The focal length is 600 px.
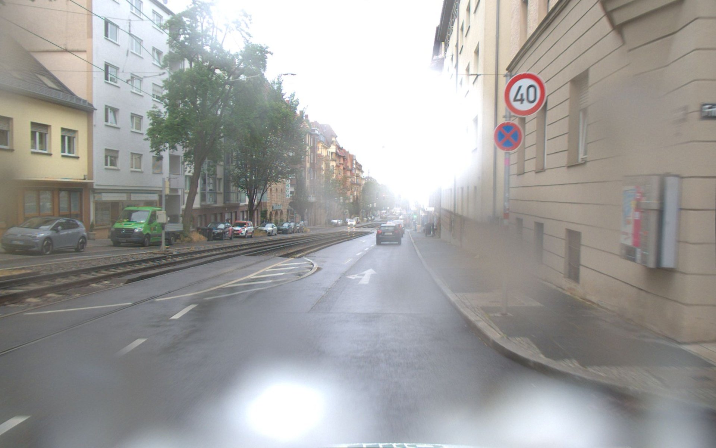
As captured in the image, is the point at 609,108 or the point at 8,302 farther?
the point at 8,302

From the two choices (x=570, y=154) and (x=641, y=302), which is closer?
(x=641, y=302)

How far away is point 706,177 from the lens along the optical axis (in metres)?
6.61

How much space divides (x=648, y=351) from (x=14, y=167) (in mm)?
32022

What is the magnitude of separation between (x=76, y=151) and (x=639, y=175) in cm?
3601

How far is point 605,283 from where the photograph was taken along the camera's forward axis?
380 inches

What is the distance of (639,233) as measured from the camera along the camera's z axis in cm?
734

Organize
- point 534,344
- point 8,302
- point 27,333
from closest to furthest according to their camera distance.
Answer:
point 534,344
point 27,333
point 8,302

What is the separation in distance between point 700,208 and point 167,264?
17308mm

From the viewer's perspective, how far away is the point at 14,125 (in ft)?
100

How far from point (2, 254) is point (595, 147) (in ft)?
77.5

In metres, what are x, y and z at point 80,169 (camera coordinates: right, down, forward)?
(-17.27, -2.97, 36.72)

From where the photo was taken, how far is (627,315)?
325 inches

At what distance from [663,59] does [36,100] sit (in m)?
32.9

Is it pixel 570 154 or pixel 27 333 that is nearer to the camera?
pixel 27 333

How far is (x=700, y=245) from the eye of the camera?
665cm

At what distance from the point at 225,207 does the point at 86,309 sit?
57.7m

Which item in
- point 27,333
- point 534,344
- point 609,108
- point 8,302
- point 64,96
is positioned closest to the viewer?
point 534,344

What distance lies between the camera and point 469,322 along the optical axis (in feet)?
28.0

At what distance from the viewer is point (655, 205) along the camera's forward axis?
271 inches

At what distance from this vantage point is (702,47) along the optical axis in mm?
6532

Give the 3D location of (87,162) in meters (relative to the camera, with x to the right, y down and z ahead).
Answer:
(-17.20, -3.41, 37.53)

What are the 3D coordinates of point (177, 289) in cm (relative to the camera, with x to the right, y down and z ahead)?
(-385, 136, 1246)
